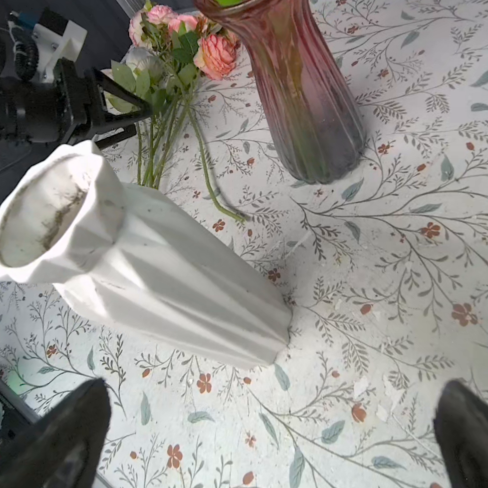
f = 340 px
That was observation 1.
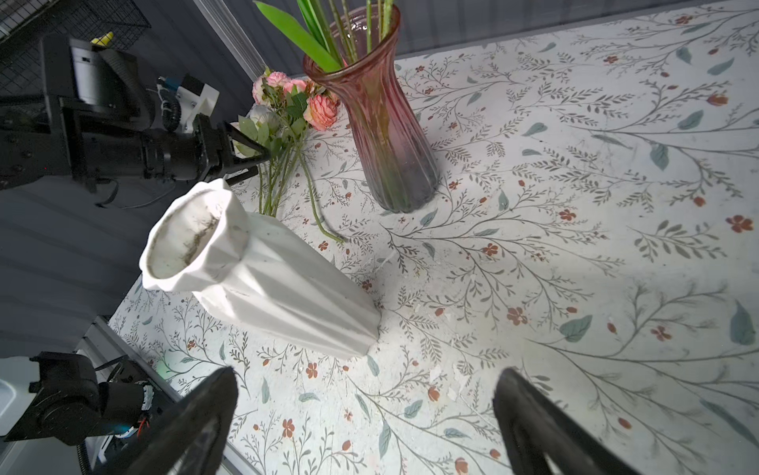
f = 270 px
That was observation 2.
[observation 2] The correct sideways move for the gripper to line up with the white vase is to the left.
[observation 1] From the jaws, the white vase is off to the left as seen in the photo.
